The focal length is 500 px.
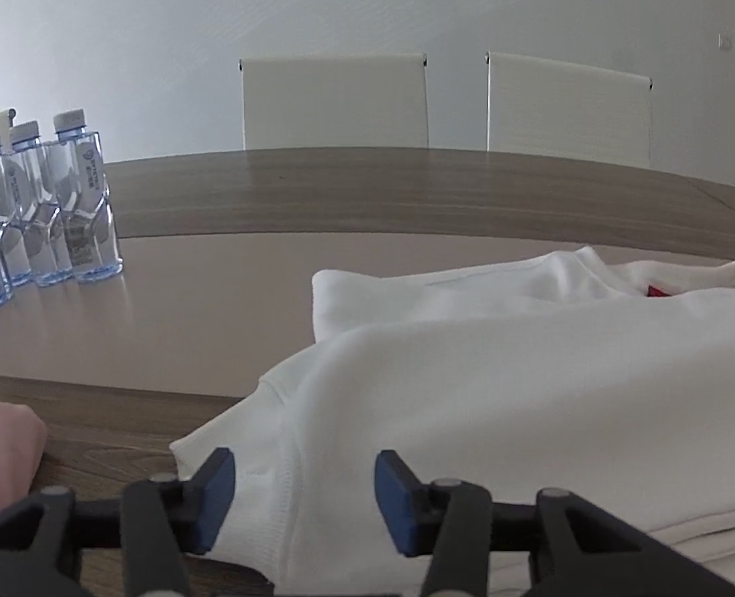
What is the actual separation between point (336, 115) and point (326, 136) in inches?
2.00

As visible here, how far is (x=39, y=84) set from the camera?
201.9 centimetres

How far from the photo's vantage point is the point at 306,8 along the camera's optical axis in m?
1.896

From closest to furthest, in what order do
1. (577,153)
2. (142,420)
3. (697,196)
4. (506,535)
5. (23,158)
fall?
(506,535) < (142,420) < (23,158) < (697,196) < (577,153)

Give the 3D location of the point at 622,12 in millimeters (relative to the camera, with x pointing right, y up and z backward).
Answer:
(1199, 1325, -1800)

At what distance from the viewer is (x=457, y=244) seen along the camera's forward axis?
18.50 inches

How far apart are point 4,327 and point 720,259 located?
0.729 metres

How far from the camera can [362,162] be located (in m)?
0.826

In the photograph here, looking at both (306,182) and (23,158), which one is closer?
(23,158)

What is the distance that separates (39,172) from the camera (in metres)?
0.366

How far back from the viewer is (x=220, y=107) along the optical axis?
2.096 meters

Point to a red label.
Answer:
(657, 291)

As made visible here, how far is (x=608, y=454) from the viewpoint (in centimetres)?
18.1

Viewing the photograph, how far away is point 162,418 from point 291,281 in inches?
6.98

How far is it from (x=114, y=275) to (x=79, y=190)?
87mm

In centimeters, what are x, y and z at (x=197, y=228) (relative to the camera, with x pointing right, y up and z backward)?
(-18.4, 7.9, -52.4)

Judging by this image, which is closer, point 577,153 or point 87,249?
point 87,249

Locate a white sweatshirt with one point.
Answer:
(542, 372)

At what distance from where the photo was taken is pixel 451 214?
55.6 cm
